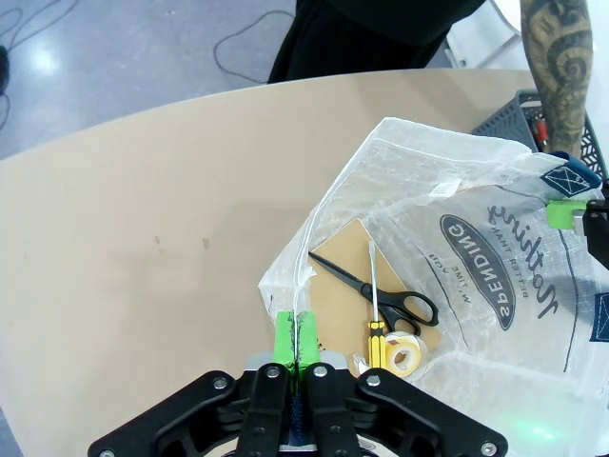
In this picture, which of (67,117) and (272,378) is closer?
(272,378)

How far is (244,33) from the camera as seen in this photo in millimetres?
1482

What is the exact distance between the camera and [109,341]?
0.358 m

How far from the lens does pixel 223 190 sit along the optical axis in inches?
16.33

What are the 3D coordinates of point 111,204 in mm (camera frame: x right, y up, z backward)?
(-251, 53, -379)

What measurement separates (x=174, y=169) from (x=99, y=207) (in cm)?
10.9

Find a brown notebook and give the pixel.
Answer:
[346, 268]

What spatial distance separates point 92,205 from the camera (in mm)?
373

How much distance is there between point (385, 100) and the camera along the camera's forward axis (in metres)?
0.487

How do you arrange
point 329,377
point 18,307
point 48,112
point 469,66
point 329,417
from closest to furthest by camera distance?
point 329,417
point 329,377
point 18,307
point 48,112
point 469,66

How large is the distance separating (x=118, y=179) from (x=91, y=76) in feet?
4.680

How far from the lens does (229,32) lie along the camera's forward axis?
146.6cm

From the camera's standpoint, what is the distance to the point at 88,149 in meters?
0.378

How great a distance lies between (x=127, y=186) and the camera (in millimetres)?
387

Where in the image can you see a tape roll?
(403, 356)

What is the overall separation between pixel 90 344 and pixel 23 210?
20.4 centimetres

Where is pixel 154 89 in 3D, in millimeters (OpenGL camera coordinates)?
(-717, 714, -1343)

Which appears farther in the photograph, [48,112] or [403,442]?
[48,112]

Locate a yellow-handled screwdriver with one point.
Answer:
(377, 328)

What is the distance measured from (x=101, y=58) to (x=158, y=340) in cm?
165.0
